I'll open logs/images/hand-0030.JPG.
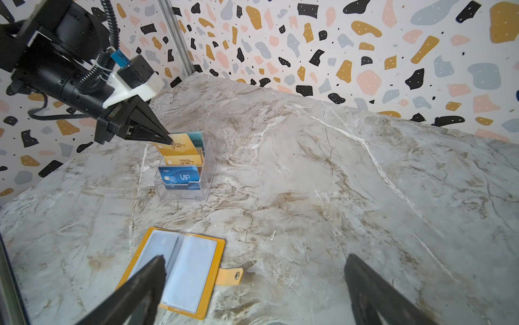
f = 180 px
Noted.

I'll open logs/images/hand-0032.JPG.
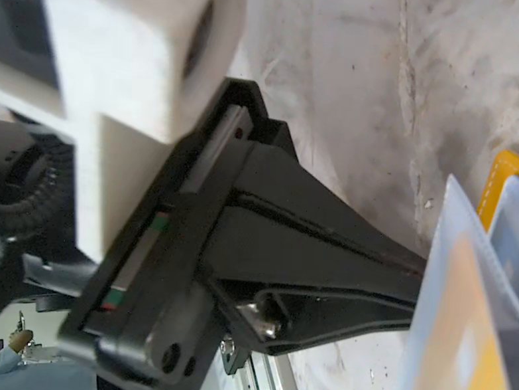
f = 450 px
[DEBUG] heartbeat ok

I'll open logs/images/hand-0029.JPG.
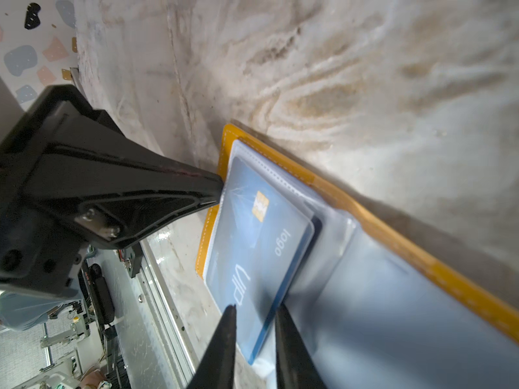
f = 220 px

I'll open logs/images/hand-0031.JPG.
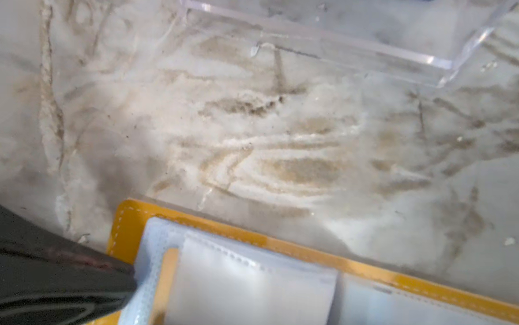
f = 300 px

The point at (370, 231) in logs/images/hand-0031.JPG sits 10.9cm from the camera.
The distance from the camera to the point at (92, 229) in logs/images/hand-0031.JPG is 10.9cm.
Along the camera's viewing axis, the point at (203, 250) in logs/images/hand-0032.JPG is 13.5cm out.
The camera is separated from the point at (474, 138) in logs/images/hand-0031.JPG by 11.4cm.
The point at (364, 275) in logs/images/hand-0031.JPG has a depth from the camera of 10.4cm.
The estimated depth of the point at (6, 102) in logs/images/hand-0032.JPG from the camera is 9.8cm.
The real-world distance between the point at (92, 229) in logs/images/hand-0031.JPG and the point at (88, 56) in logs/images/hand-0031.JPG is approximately 6.7cm.
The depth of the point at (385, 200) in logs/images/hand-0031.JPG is 11.1cm.
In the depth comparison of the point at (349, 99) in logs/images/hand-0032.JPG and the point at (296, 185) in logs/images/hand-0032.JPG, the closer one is the point at (296, 185) in logs/images/hand-0032.JPG.
